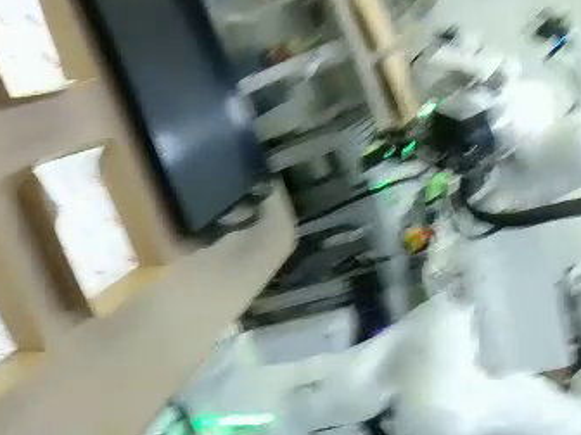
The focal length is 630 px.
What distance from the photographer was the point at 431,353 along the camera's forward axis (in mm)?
825

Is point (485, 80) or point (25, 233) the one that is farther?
point (485, 80)

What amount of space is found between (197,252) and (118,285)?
17.2 cm

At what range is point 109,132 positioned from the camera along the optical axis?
64.0 centimetres

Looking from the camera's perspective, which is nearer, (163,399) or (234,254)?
(163,399)

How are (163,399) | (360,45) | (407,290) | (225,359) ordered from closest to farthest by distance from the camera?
1. (163,399)
2. (225,359)
3. (360,45)
4. (407,290)

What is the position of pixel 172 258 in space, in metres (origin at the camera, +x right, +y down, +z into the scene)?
(-0.131, 0.044, 0.687)

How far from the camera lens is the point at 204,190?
776 mm

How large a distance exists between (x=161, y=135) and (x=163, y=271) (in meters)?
0.170

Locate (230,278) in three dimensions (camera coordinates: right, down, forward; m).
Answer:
(-0.076, 0.078, 0.795)

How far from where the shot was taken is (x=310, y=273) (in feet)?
8.548

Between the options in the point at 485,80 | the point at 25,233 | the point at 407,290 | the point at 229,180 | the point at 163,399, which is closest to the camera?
the point at 25,233

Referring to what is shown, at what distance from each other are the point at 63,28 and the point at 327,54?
1889 millimetres

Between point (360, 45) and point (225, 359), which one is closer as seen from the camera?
point (225, 359)

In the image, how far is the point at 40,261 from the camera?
499 mm

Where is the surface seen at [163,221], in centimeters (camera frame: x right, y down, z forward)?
(-14.2, 0.4, 69.1)

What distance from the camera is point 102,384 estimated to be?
1.721 feet

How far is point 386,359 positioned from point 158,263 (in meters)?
0.393

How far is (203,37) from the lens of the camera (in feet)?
2.933

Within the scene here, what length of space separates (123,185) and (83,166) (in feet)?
0.177

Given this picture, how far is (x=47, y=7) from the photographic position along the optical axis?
588 millimetres

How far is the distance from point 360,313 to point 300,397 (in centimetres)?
166.6

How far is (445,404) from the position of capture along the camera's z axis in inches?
29.81
